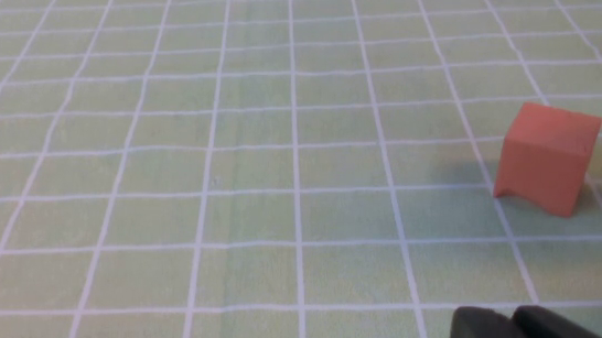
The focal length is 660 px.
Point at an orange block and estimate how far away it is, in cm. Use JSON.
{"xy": [547, 157], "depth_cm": 31.0}
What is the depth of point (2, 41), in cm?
52.4
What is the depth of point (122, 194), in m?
0.365
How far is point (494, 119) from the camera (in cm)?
38.9
